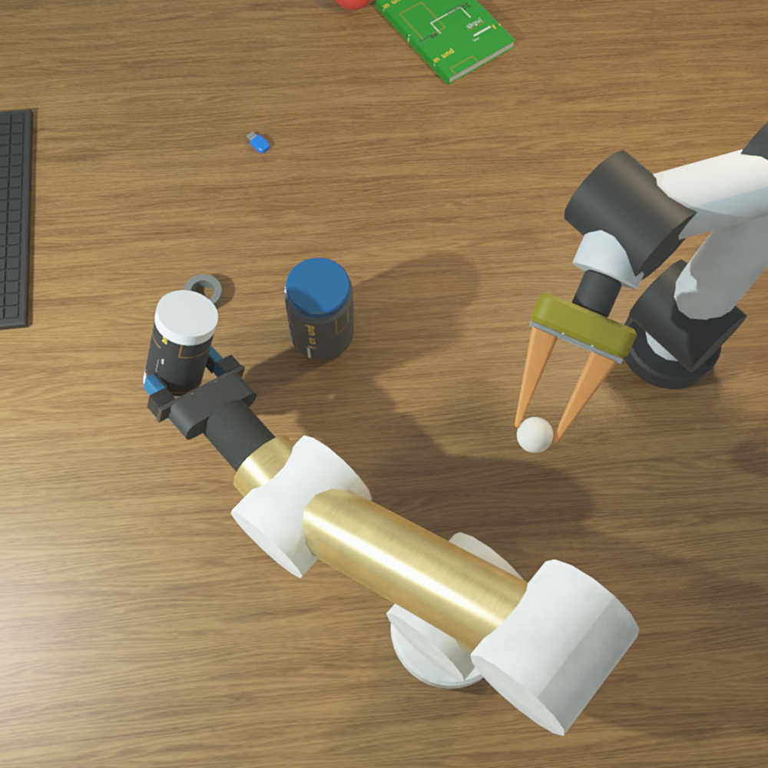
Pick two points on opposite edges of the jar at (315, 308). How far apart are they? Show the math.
Actual size ≈ 8.2 cm
Opposite edges: (287, 309), (353, 307)
Size in pixels = sqrt((353 - 287)^2 + (309 - 307)^2) = 66 px
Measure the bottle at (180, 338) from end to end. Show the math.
Actual size ≈ 11.8 cm
Opposite edges: (168, 390), (192, 292)
Size in pixels = sqrt((192 - 168)^2 + (390 - 292)^2) = 101 px
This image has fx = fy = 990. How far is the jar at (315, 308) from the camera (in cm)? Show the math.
Depth = focal length * actual size / size in pixels = 990 * 8.2 / 66 = 123.0 cm
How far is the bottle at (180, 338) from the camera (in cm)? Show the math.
Depth = focal length * actual size / size in pixels = 990 * 11.8 / 101 = 115.7 cm
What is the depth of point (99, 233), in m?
1.400
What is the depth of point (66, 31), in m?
1.544
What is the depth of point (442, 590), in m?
0.935
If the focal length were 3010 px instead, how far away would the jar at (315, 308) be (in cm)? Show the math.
Depth = focal length * actual size / size in pixels = 3010 * 8.2 / 66 = 374.0 cm
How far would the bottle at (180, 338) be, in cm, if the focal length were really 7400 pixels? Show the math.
Depth = focal length * actual size / size in pixels = 7400 * 11.8 / 101 = 864.6 cm
